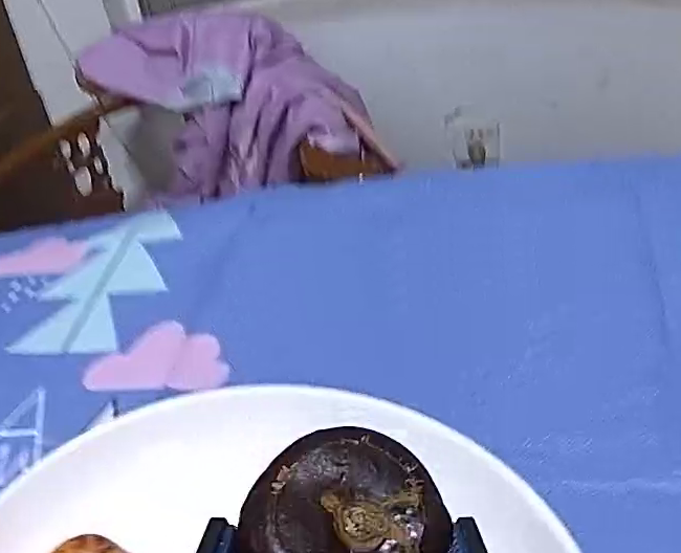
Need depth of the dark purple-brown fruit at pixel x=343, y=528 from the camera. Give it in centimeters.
about 10.9 cm
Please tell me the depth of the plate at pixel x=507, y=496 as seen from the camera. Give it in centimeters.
about 20.0 cm
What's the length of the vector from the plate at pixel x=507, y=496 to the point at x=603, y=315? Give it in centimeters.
about 14.1 cm
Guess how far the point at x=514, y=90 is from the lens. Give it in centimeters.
about 114.3 cm
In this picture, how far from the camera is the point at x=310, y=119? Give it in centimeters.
about 77.8 cm
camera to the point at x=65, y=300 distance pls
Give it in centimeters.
about 39.8 cm
